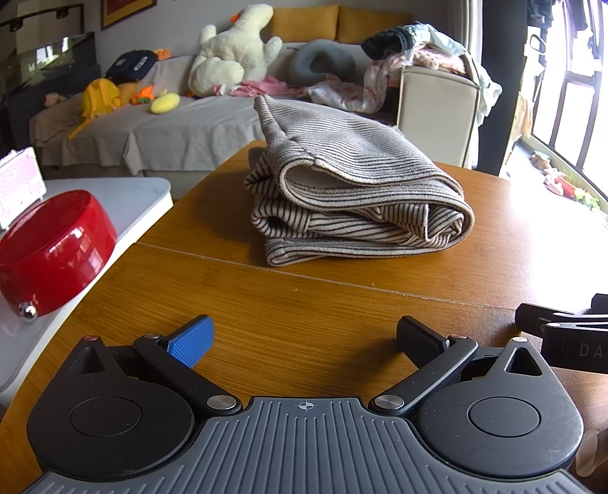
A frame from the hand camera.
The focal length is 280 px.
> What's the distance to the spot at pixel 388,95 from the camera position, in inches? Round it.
32 in.
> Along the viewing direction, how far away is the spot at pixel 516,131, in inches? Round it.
49 in.
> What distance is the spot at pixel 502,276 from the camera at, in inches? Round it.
7 in.
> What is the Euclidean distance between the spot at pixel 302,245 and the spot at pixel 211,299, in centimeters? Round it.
7 cm.
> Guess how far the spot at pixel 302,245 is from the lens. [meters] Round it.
0.19 m.
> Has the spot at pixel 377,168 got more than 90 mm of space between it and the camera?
Yes.
